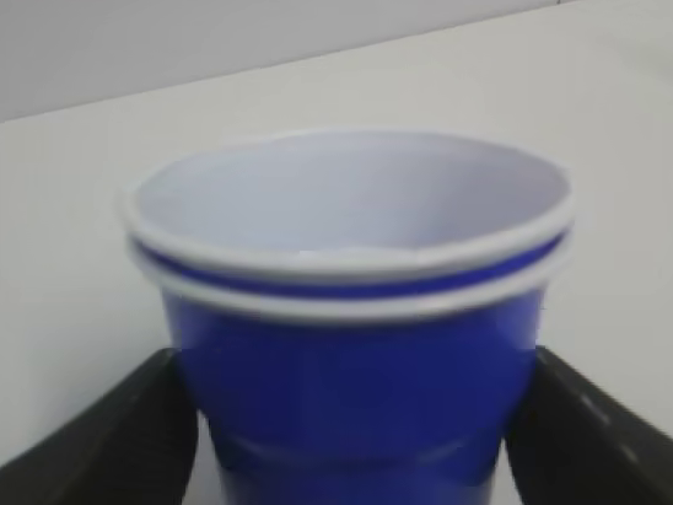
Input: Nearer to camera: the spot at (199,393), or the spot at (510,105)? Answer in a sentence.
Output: From the camera's viewpoint, the closer of the spot at (199,393) and the spot at (510,105) is the spot at (199,393).
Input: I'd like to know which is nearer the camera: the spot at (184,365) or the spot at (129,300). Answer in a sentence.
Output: For the spot at (184,365) versus the spot at (129,300), closer to the camera is the spot at (184,365).
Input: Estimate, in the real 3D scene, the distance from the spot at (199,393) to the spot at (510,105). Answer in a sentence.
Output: The distance from the spot at (199,393) to the spot at (510,105) is 27.0 centimetres.
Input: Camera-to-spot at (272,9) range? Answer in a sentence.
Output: The camera is separated from the spot at (272,9) by 34.4 centimetres.
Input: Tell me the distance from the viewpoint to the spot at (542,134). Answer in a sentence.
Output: The depth of the spot at (542,134) is 29.7 centimetres.
